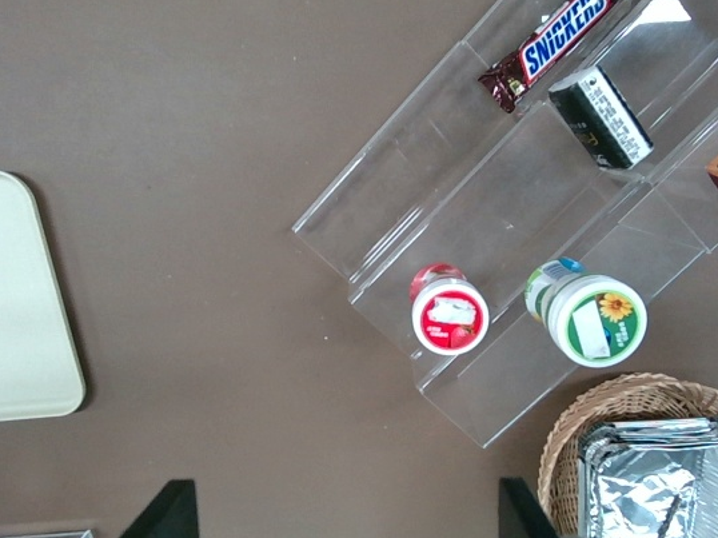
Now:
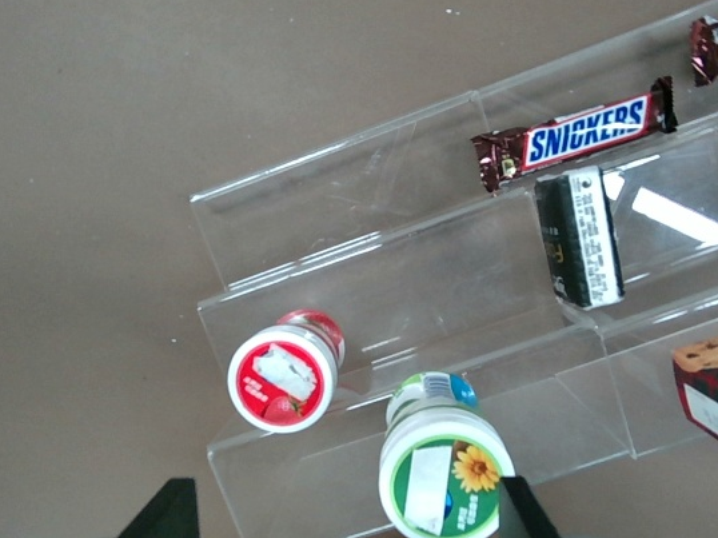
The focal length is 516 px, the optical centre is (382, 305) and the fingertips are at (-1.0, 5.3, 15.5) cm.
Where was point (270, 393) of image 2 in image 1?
[448, 329]
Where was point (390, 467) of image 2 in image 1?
[562, 331]
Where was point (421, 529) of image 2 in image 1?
[597, 358]
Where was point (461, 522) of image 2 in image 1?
[619, 342]
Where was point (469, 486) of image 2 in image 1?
[615, 318]
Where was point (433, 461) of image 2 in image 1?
[587, 314]
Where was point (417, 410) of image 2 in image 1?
[558, 290]
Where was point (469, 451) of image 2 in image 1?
[606, 298]
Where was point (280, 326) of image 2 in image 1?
[430, 284]
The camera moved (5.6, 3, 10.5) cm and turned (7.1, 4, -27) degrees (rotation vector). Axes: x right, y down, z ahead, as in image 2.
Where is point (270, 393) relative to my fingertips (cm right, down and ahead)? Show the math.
Match in image 1: (448, 329)
Lens distortion: small
Without the rotation = (448, 329) rotated by (-7.1, -4, 27) degrees = (381, 411)
Parallax in x = 381 - 270 = 111 px
Pixels from centre = 381 - 382 = -1 px
Depth = (focal length × move right - pixels from centre × move ahead) / parallax = (516 × 5.6 - (-1) × 10.5) / 111 = (2889.6 - (-10.5)) / 111 = 2900.1 / 111 = 26.1 cm
Right of the camera = (x - centre x) × depth / focal length = (270 - 382) × 26.1 / 516 = -5.7 cm
Down from the camera = (y - centre y) × depth / focal length = (393 - 305) × 26.1 / 516 = 4.5 cm
From the fingertips = (right, down, depth) - fingertips = (-5.7, 4.5, 26.1) - (-1.0, 5.3, 15.5) = (-4.7, -0.8, 10.6) cm
Between the fingers? no
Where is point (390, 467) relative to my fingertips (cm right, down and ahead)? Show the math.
Match in image 1: (562, 331)
Lens distortion: small
Without the rotation = (562, 331) rotated by (-7.1, -4, 27) degrees = (481, 464)
Parallax in x = 481 - 390 = 91 px
Pixels from centre = 481 - 382 = 99 px
Depth = (focal length × move right - pixels from centre × move ahead) / parallax = (516 × 5.6 - 99 × 10.5) / 91 = (2889.6 - 1039.5) / 91 = 1850.1 / 91 = 20.3 cm
Right of the camera = (x - centre x) × depth / focal length = (390 - 382) × 20.3 / 516 = 0.3 cm
Down from the camera = (y - centre y) × depth / focal length = (467 - 305) × 20.3 / 516 = 6.4 cm
From the fingertips = (right, down, depth) - fingertips = (0.3, 6.4, 20.3) - (-1.0, 5.3, 15.5) = (1.3, 1.1, 4.8) cm
Between the fingers? no
